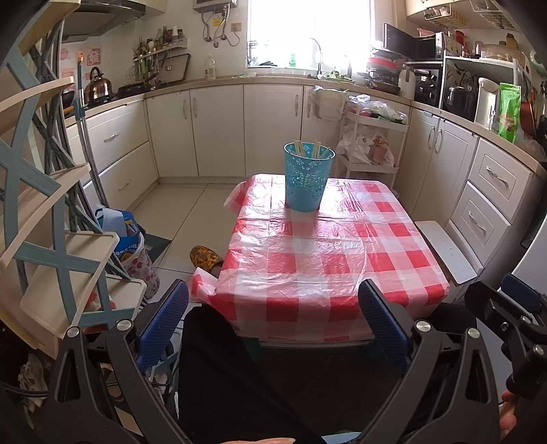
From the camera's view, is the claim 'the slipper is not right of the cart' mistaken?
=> No.
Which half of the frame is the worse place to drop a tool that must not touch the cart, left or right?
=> Right.
